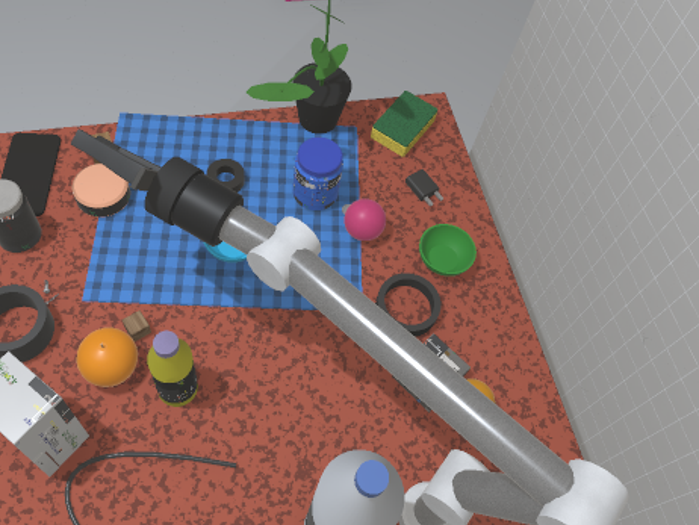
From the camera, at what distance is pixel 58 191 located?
1110 millimetres

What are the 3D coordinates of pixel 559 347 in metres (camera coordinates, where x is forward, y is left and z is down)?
(1.268, -0.373, 0.150)

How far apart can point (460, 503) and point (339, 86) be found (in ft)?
2.295

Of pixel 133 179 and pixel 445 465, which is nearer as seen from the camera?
pixel 133 179

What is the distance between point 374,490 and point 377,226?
516 millimetres

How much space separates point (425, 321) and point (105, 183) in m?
0.540

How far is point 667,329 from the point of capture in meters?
0.962

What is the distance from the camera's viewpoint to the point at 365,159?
3.982 ft

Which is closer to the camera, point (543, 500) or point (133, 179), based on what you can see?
point (543, 500)

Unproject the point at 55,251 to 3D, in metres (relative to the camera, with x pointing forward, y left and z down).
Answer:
(1.059, 0.448, -0.016)

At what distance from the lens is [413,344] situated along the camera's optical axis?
68.7 cm

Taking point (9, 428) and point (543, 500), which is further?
point (9, 428)

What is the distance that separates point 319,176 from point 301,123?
19.7cm

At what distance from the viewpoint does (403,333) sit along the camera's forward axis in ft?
2.277

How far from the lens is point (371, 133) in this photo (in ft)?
4.031

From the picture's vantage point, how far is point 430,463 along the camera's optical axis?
975 mm

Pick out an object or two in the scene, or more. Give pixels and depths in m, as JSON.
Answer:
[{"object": "plug", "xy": [422, 186], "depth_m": 1.177}, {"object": "sponge", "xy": [404, 123], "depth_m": 1.220}, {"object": "bottle", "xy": [173, 369], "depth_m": 0.864}, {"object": "phone", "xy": [32, 167], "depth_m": 1.117}]

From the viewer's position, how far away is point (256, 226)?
2.459 ft
